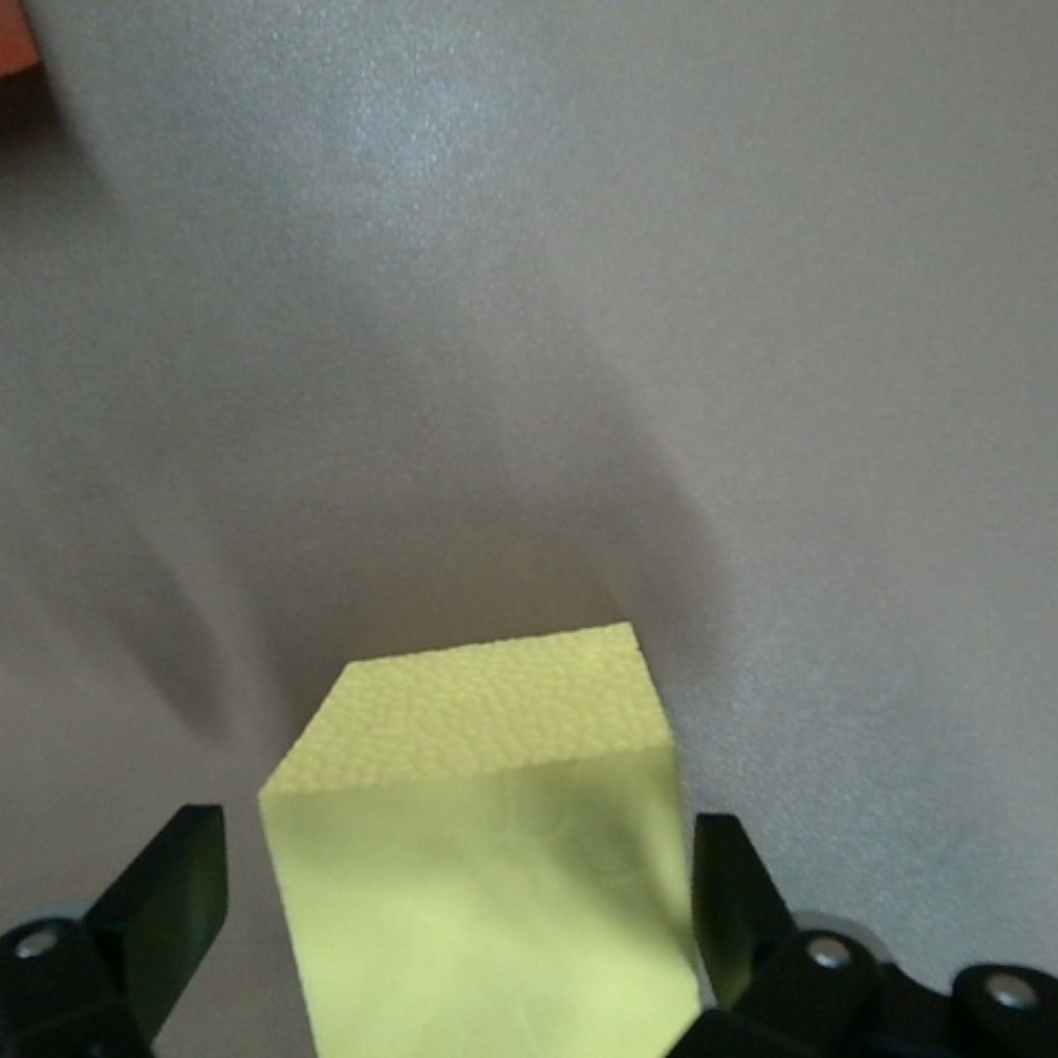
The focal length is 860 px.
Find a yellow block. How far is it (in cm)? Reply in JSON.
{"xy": [474, 816], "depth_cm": 11.9}
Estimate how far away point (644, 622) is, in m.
0.178
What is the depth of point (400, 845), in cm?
12.0
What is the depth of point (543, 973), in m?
0.122
